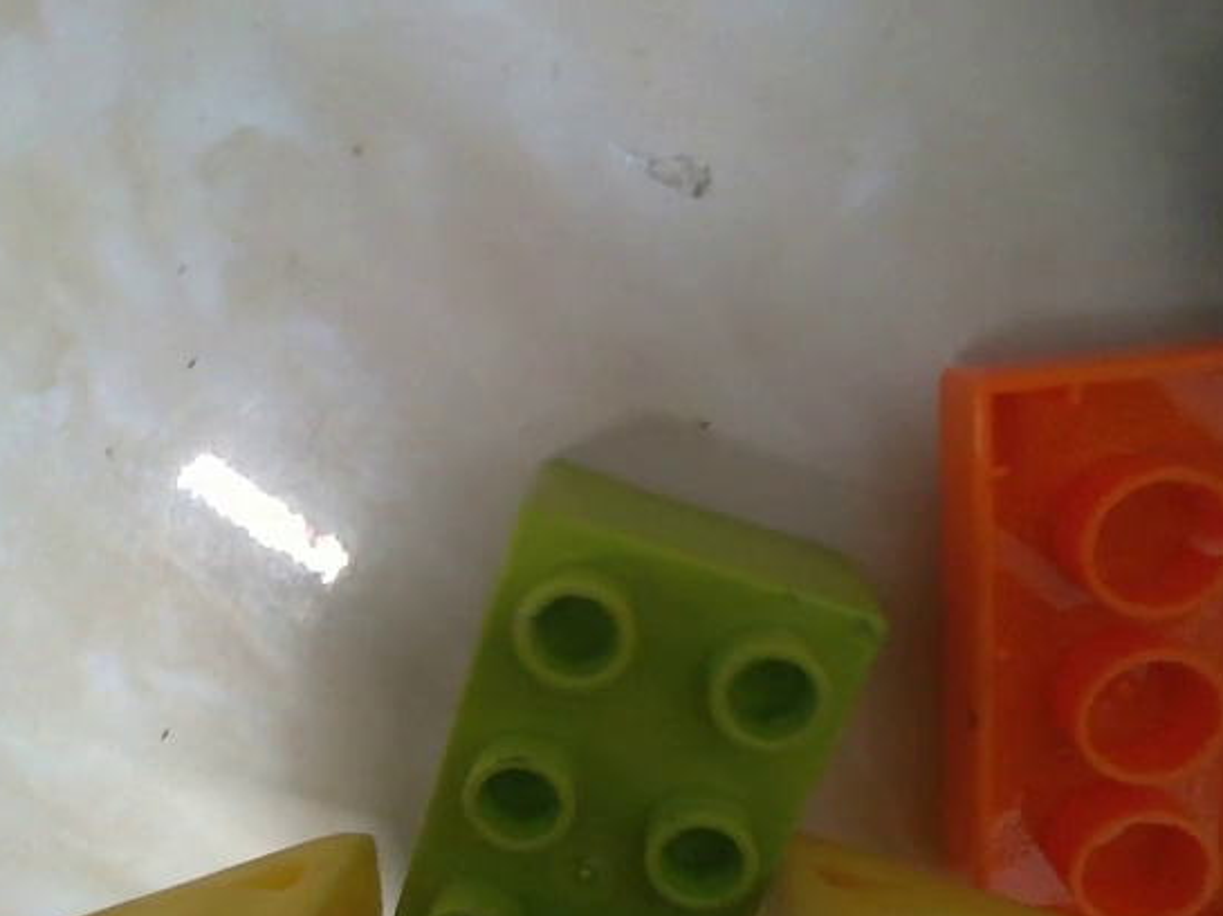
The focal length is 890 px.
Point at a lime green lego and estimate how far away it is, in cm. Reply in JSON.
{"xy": [676, 654], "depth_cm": 7.3}
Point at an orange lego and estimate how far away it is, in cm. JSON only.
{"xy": [1105, 483], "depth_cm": 7.3}
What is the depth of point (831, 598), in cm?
7.2
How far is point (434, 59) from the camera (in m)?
0.080
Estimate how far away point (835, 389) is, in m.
0.084
